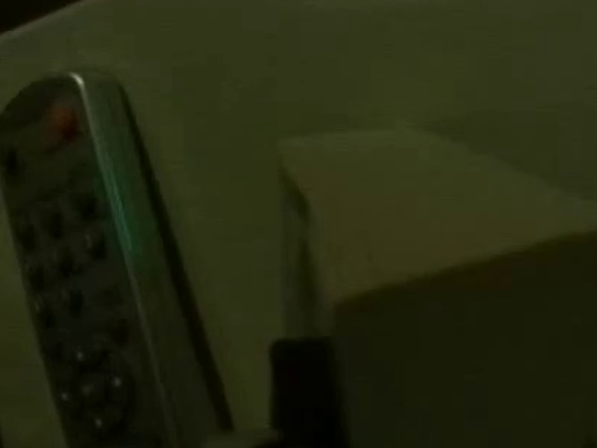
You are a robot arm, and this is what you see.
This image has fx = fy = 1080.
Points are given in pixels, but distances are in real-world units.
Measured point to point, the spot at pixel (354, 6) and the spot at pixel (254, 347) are 8.4 cm apart.
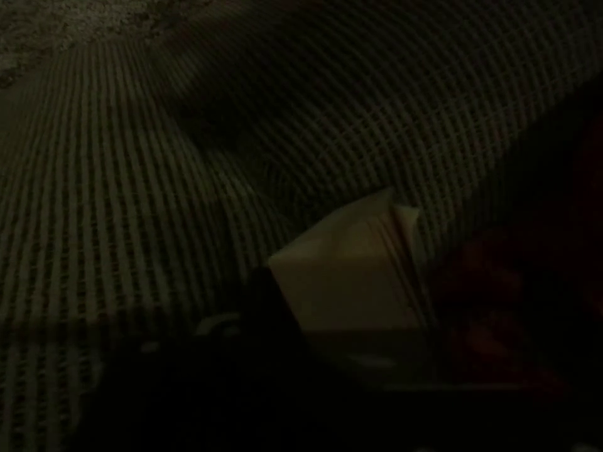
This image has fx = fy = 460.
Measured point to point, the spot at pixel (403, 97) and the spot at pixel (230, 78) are 11.5 cm apart.
